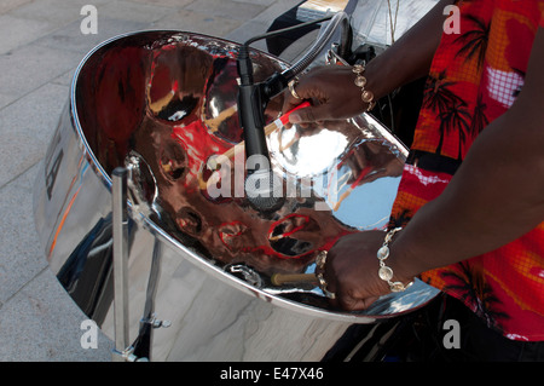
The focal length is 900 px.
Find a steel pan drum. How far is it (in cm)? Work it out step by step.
Position in the image: (195, 220)
Edge pixels: (64, 115), (398, 315)
Size in pixels = √((398 - 64)² + (315 - 115)²) = 389 px
Real size ≈ 54.4 cm
Depth = focal length · real size / size in pixels = 900 · 54.4 / 389 = 125.9 cm
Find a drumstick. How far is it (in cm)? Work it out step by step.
Position in the image: (267, 132)
Edge pixels: (208, 167), (308, 103)
Size in pixels = √((308 - 208)² + (167 - 103)²) = 119 px
Real size ≈ 17.2 cm
Depth = focal length · real size / size in pixels = 900 · 17.2 / 119 = 130.1 cm
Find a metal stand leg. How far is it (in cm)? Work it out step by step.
Position in the image: (121, 264)
Edge pixels: (119, 167), (121, 361)
Size in pixels = √((121 - 119)² + (361 - 167)²) = 194 px
Real size ≈ 20.0 cm
Depth = focal length · real size / size in pixels = 900 · 20.0 / 194 = 92.8 cm
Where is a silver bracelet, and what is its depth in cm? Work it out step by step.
Position in the image: (387, 270)
Edge pixels: (386, 235), (393, 291)
Size in pixels = √((393 - 386)² + (291 - 235)²) = 56 px
Real size ≈ 5.7 cm
Depth = focal length · real size / size in pixels = 900 · 5.7 / 56 = 91.6 cm
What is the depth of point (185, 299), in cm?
96.0
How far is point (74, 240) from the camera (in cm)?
101.8
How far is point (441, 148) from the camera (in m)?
0.960
